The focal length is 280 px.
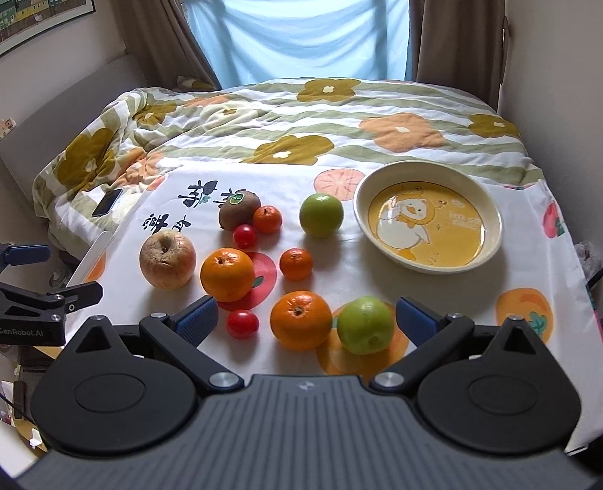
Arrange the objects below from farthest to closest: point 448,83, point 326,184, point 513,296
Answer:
point 448,83, point 326,184, point 513,296

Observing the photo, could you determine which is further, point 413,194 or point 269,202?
point 269,202

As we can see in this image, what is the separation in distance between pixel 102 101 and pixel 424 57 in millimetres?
1720

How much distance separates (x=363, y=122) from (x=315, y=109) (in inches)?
8.87

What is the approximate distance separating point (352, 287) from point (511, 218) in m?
0.27

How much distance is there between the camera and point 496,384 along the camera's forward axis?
0.152 feet

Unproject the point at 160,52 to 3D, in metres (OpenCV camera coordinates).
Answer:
(-0.925, -1.155, 1.355)

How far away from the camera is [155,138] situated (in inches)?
40.53

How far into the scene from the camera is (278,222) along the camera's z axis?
0.36 meters

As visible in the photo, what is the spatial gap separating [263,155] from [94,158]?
702 millimetres

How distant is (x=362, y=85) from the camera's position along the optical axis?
111.8 centimetres

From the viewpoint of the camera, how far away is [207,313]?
0.12m

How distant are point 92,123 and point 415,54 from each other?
1563 mm

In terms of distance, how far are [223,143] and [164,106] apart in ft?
1.95

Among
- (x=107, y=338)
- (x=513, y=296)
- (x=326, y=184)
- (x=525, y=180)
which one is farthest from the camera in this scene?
(x=525, y=180)

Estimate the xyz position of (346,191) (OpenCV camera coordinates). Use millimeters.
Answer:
(61, -60, 408)

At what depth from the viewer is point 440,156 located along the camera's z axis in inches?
29.49

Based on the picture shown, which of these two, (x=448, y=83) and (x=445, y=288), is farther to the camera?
(x=448, y=83)

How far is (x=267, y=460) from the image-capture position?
3.5 cm

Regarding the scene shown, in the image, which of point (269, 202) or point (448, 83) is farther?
point (448, 83)

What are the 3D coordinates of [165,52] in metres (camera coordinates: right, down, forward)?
(-0.894, -1.156, 1.369)

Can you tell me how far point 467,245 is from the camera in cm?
30.7

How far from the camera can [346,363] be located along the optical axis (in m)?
0.24
